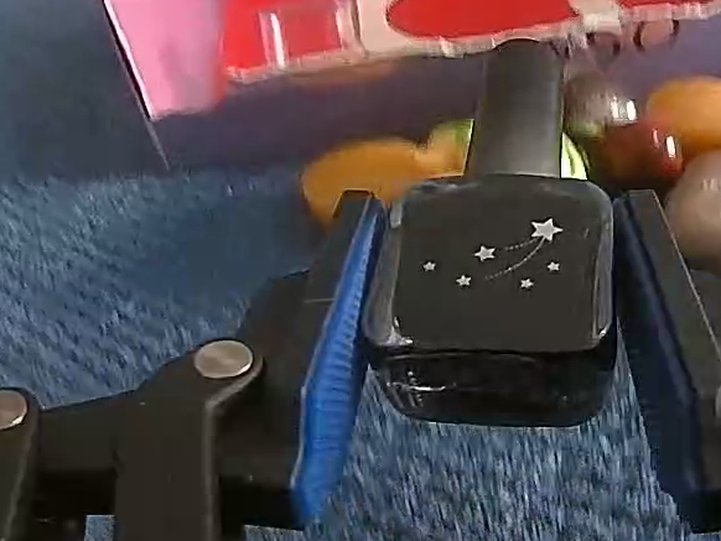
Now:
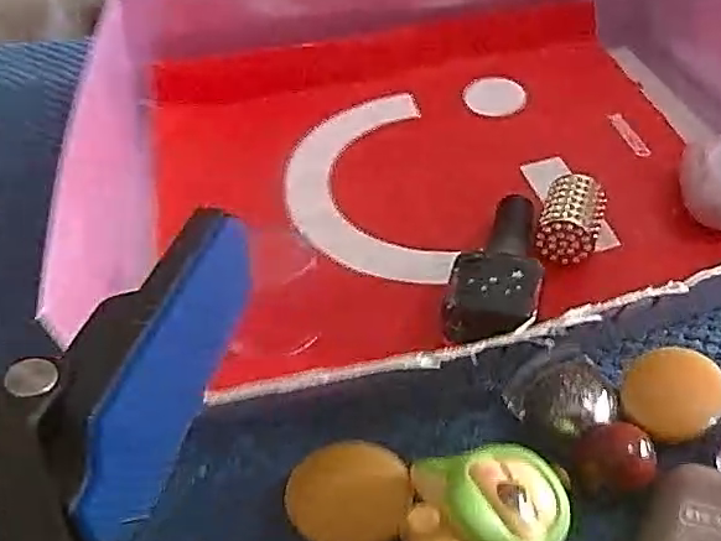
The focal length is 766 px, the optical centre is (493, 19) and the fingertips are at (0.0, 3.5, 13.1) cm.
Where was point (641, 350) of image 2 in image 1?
[667, 81]
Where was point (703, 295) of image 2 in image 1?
out of view
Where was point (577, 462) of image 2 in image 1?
[602, 152]
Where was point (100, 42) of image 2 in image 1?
out of view
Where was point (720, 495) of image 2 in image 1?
out of view
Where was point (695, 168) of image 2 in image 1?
out of view
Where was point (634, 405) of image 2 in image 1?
[660, 114]
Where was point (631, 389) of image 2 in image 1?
[657, 104]
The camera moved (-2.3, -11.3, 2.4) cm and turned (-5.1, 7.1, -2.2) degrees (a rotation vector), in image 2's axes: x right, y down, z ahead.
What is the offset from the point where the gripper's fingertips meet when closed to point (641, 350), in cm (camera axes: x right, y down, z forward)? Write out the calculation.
Match in image 1: (667, 81)
Lens distortion: too large to triangulate
Estimated depth ≈ 25.7 cm
Right of the camera ≈ 5.4 cm
Down from the camera ≈ 12.1 cm
From the fingertips = (right, down, depth) - fingertips = (5.4, 12.1, 25.7) - (0.0, 3.5, 13.1) = (5.4, 8.6, 12.6) cm
Would closing now pinch that exact spot? no
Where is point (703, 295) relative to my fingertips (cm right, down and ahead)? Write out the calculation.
Match in image 1: out of view, so can't triangulate
Estimated depth ≈ 25.4 cm
Right of the camera ≈ 7.5 cm
Down from the camera ≈ 9.9 cm
From the fingertips = (right, down, depth) - fingertips = (7.5, 9.9, 25.4) - (0.0, 3.5, 13.1) = (7.5, 6.4, 12.3) cm
Would closing now pinch that exact spot? no
